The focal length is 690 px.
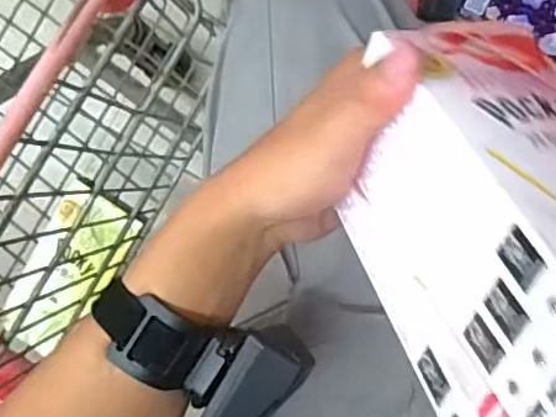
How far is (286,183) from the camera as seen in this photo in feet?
0.97

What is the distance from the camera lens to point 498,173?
0.22 m

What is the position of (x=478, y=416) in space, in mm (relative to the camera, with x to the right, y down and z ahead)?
(68, 70, 231)

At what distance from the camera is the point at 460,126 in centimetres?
23.8

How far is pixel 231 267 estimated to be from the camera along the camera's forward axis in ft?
1.06

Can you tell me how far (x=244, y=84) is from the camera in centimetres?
45.8

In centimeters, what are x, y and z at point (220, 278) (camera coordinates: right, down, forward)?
(-2.7, 3.2, 32.4)

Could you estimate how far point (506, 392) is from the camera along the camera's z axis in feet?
0.75

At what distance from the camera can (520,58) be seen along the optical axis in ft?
0.91

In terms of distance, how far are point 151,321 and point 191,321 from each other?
0.065ft

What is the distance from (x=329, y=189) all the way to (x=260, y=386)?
9.9 cm

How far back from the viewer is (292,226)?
31.8 cm

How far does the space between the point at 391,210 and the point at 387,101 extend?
0.161ft

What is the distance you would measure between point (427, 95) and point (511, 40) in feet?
0.23

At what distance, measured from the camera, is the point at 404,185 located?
0.27 metres

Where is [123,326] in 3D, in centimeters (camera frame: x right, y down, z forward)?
(-6.9, 5.3, 31.6)

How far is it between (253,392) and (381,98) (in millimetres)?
153
